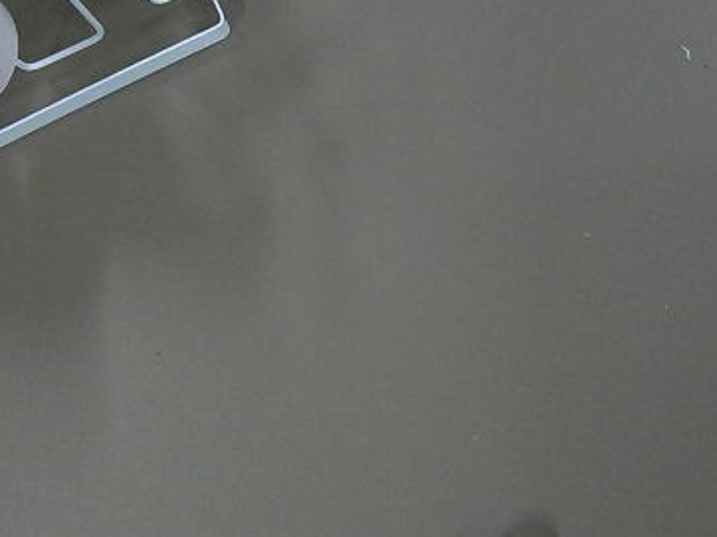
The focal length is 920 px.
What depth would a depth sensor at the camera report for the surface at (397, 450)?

approximately 43.1 centimetres

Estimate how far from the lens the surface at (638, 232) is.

approximately 43.8 centimetres

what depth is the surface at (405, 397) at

approximately 43.5 centimetres

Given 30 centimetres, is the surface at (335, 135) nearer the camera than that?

no

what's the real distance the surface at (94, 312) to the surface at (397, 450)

approximately 16.0 centimetres

